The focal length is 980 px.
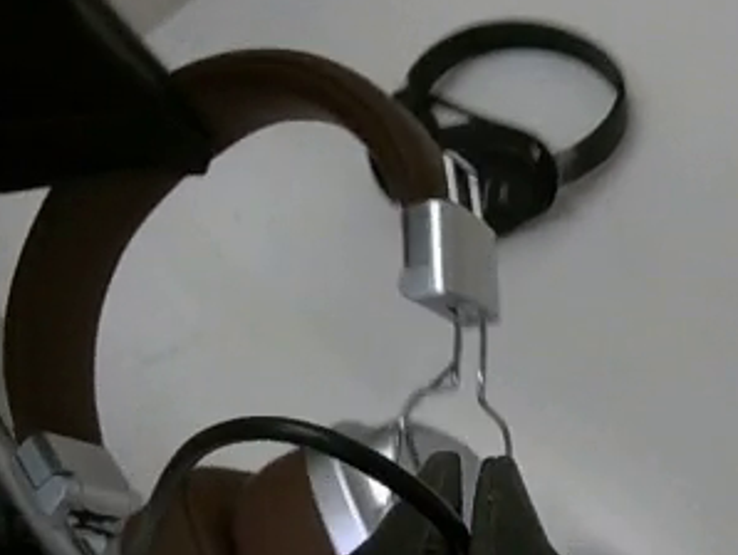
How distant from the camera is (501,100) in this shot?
65.1 cm

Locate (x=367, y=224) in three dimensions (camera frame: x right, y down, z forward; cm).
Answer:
(0.1, -3.4, 63.4)

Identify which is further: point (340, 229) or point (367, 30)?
point (367, 30)

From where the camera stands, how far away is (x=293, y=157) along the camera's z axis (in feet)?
2.257

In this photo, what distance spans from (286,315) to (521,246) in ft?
0.499

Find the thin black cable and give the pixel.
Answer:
(278, 432)

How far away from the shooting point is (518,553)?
3.80 inches

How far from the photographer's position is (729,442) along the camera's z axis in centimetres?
47.6

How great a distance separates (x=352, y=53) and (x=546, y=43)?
5.76 inches

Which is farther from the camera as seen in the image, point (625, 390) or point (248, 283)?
point (248, 283)

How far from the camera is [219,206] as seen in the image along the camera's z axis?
0.686 meters

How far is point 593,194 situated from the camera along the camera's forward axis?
0.587 metres

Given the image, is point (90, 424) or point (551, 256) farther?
point (551, 256)

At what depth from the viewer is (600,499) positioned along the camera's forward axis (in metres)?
0.485

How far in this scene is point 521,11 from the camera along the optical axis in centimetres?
69.2

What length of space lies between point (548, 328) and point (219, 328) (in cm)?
21.1

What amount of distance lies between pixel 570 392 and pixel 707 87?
22.5cm

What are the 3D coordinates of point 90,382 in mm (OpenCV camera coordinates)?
(-89, 34, 327)
